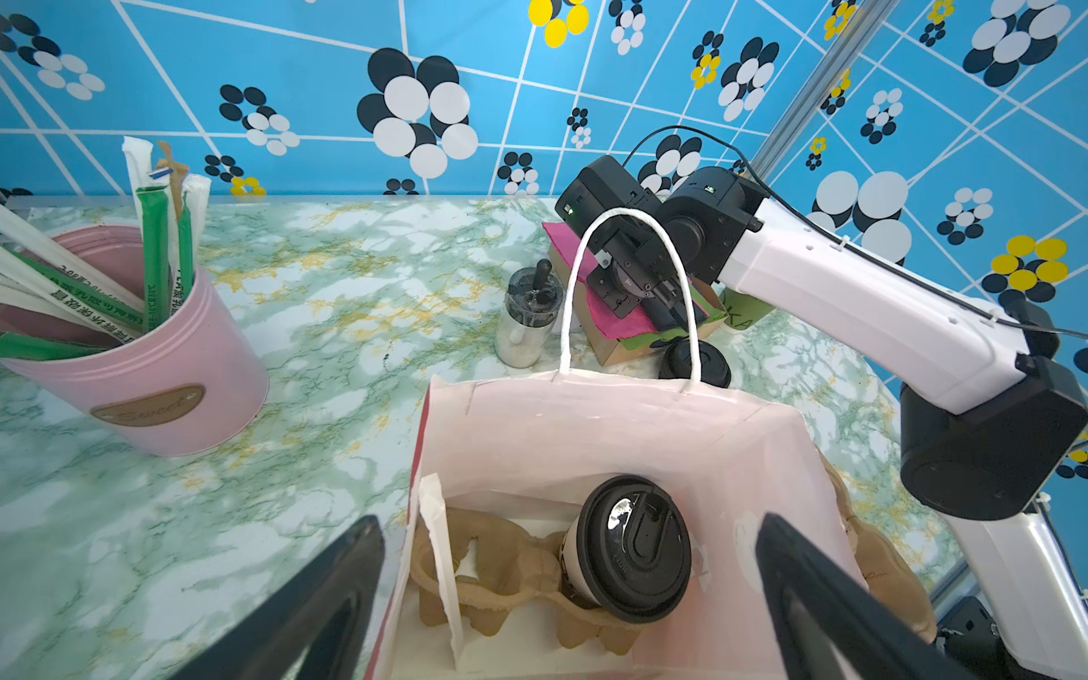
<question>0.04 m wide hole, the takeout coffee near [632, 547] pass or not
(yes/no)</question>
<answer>no</answer>
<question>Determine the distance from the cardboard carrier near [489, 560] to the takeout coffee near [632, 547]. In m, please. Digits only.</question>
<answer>0.149</answer>
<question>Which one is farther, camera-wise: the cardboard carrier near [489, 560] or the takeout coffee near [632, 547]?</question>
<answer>cardboard carrier</answer>
